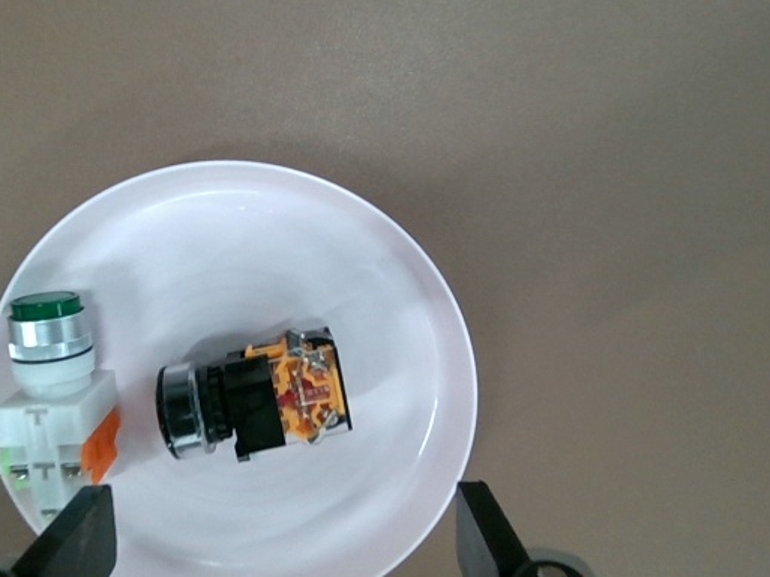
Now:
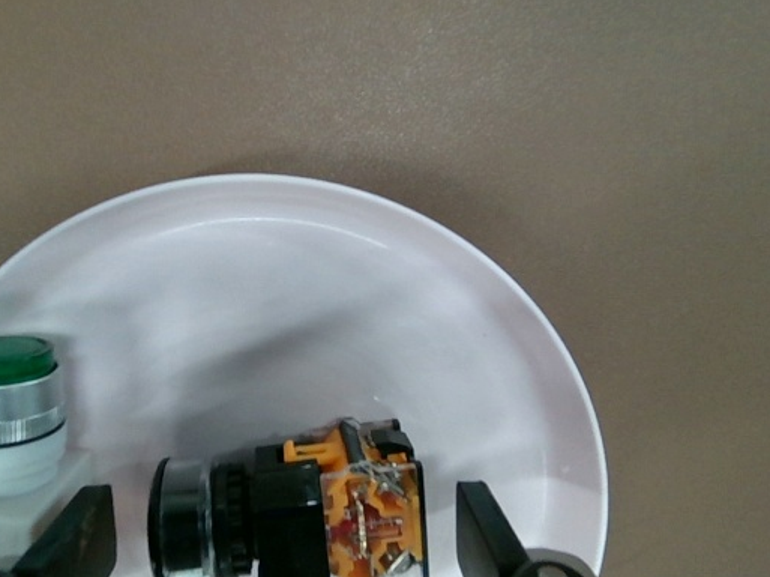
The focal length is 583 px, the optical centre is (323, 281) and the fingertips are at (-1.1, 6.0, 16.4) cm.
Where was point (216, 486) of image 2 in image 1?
[200, 379]
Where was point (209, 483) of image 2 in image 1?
[195, 379]
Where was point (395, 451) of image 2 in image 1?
[322, 343]
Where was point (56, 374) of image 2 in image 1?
[84, 313]
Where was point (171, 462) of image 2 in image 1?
[168, 368]
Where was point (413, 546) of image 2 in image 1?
[338, 404]
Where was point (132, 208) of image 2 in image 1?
[126, 192]
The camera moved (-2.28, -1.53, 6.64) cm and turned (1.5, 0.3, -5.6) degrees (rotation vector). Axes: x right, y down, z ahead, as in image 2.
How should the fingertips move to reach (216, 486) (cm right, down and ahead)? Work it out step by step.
Same point in image 1: (200, 379)
Lens distortion: small
Corrected for the turn = (200, 379) rotated by (-1.5, -0.3, 5.6) degrees = (186, 382)
Shift in y = 382 - 486 = -104 px
Pixels from centre = 382 - 281 = 101 px
Depth = (focal length · move down - pixels from centre · move ahead) / shift = (583 · (-1.53) - 101 · 6.64) / (-104) = (-891.99 - 670.64) / (-104) = -1562.63 / (-104) = 15.0 cm
Right of the camera = (x - centre x) · depth / focal length = (216 - 323) · 15.0 / 583 = -2.8 cm
Down from the camera = (y - centre y) · depth / focal length = (486 - 281) · 15.0 / 583 = 5.3 cm
From the fingertips = (right, down, depth) - fingertips = (-2.8, 5.3, 15.0) - (-1.1, 6.0, 16.4) = (-1.7, -0.7, -1.4) cm
Between the fingers? yes
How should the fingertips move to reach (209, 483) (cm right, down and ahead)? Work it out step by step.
Same point in image 1: (195, 379)
Lens distortion: small
Corrected for the turn = (195, 379) rotated by (-1.5, -0.3, 5.6) degrees = (181, 382)
Shift in y = 382 - 483 = -101 px
Pixels from centre = 382 - 281 = 101 px
Depth = (focal length · move down - pixels from centre · move ahead) / shift = (583 · (-1.53) - 101 · 6.64) / (-101) = (-891.99 - 670.64) / (-101) = -1562.63 / (-101) = 15.5 cm
Right of the camera = (x - centre x) · depth / focal length = (209 - 323) · 15.5 / 583 = -3.0 cm
Down from the camera = (y - centre y) · depth / focal length = (483 - 281) · 15.5 / 583 = 5.4 cm
From the fingertips = (right, down, depth) - fingertips = (-3.0, 5.4, 15.5) - (-1.1, 6.0, 16.4) = (-1.9, -0.6, -0.9) cm
Between the fingers? yes
